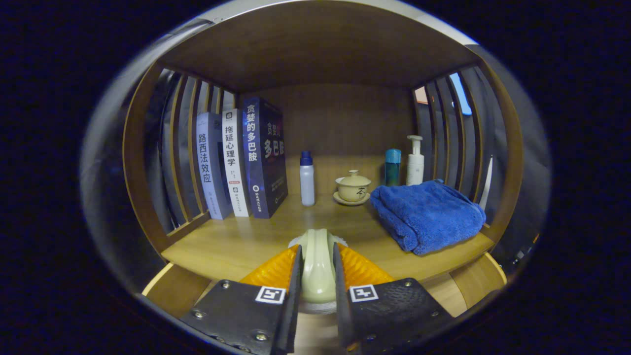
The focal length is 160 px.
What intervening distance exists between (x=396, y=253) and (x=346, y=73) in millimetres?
452

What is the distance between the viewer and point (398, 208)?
217mm

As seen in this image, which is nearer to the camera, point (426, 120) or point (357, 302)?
point (357, 302)

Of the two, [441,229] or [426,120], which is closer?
[441,229]

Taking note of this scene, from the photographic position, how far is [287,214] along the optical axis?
0.323 meters

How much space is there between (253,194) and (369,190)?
32.0 cm

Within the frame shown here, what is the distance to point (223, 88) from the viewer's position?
29.3 centimetres

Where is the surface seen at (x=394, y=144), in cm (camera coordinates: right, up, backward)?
(22.2, 13.6, -42.6)

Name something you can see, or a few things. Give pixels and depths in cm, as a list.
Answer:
- wooden countertop (231, 247): 20.1 cm
- saucer (347, 203): 34.9 cm
- folded blue towel (426, 214): 18.0 cm
- blue cap (306, 159): 34.8 cm
- pump bottle (415, 161): 35.3 cm
- teal bottle (393, 167): 35.7 cm

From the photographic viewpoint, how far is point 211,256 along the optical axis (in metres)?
0.171

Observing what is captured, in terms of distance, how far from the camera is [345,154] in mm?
437

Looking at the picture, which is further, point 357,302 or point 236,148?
point 236,148

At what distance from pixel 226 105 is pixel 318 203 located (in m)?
0.399

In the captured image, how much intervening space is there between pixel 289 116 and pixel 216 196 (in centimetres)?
30.3

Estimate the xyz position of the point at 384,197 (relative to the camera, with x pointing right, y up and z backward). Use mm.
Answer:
(114, -26, -264)

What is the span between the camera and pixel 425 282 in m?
0.116

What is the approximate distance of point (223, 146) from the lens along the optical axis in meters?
0.272

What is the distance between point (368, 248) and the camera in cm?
20.0
